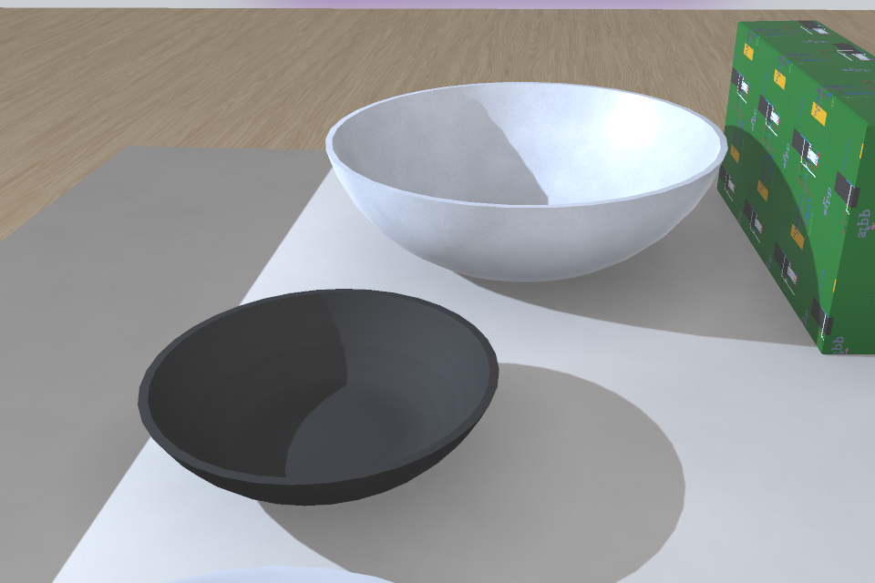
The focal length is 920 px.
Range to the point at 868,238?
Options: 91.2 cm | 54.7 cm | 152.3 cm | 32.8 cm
32.8 cm
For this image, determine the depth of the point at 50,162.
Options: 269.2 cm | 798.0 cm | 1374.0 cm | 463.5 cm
269.2 cm
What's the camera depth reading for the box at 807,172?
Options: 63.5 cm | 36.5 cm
36.5 cm
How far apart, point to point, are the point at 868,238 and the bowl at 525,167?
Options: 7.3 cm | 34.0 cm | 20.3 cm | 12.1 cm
20.3 cm
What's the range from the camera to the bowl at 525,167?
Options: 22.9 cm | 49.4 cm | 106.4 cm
49.4 cm
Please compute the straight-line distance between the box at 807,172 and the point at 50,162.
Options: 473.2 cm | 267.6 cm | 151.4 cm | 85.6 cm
267.6 cm
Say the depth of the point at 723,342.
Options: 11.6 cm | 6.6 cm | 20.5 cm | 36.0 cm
36.0 cm
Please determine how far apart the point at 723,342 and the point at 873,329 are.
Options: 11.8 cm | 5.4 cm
5.4 cm
